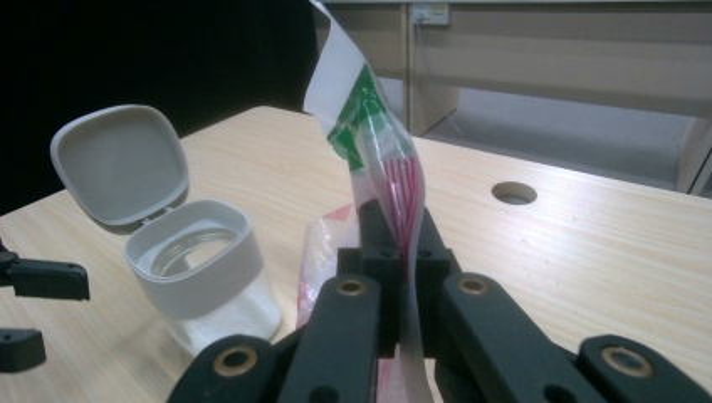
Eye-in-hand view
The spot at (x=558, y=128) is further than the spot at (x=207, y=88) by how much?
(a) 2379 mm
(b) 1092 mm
(b) 1092 mm
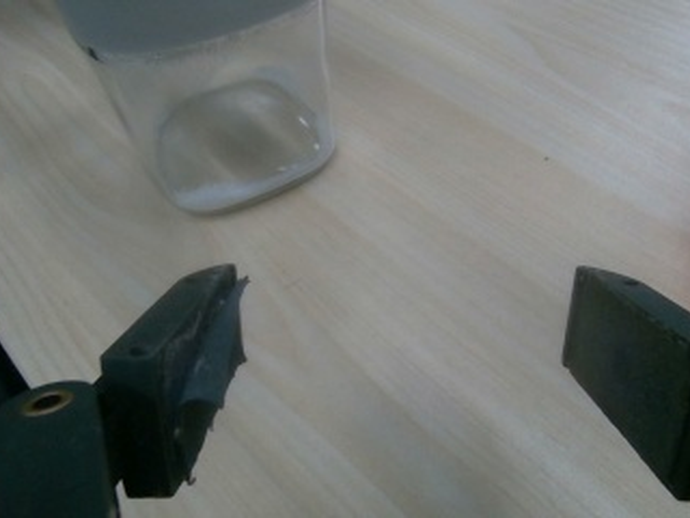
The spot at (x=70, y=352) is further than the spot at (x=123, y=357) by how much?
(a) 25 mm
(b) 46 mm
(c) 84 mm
(c) 84 mm
